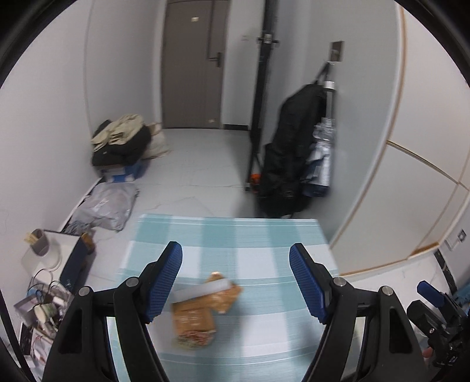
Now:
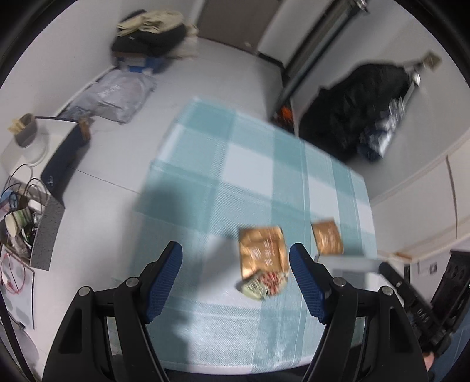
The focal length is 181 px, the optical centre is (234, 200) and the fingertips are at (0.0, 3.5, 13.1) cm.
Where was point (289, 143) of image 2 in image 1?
[218, 226]
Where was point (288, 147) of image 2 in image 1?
[217, 230]
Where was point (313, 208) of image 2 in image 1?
[242, 276]
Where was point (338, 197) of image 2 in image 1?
[275, 254]
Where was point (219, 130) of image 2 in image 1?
[158, 236]
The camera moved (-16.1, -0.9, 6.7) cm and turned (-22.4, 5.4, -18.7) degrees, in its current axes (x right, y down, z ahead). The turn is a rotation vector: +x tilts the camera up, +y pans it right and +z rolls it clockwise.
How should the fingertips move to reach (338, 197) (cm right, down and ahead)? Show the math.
Match in image 1: (275, 254)
Lens distortion: too large to triangulate
Depth: about 29.9 cm
Right of the camera: about 19.5 cm
Down from the camera: about -0.6 cm
From the fingertips = (right, down, depth) - fingertips = (19.5, -0.6, 29.9) - (0.0, 3.5, 13.1) = (19.5, -4.1, 16.8) cm
Is that point where the fingertips would close? no
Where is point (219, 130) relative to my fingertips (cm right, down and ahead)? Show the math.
Match in image 1: (158, 236)
Lens distortion: too large to triangulate
Depth: about 25.6 cm
Right of the camera: about -2.2 cm
Down from the camera: about -10.4 cm
From the fingertips = (right, down, depth) - fingertips = (-2.2, -10.4, 25.6) - (0.0, 3.5, 13.1) = (-2.2, -13.9, 12.5) cm
Is that point where the fingertips would close? no
